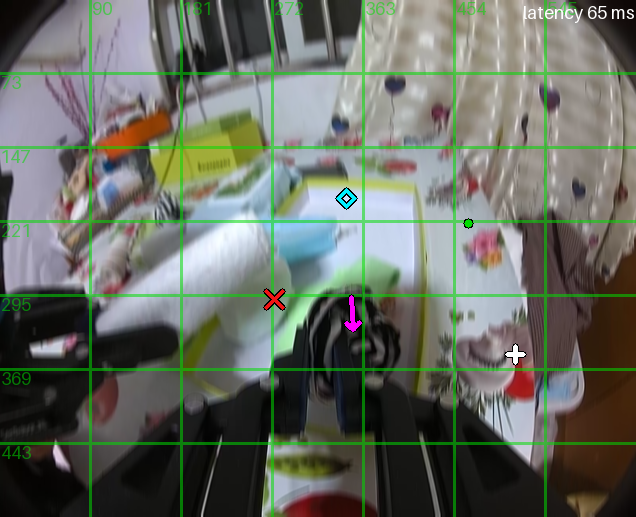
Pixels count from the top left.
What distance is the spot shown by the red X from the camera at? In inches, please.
Around 6.8 inches
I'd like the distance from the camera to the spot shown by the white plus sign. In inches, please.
Around 5.4 inches
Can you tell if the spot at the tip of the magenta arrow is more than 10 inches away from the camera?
No
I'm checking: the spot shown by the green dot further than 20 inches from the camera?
No
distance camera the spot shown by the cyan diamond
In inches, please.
Around 12.8 inches
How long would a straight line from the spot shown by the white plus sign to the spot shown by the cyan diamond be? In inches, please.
Around 10.9 inches
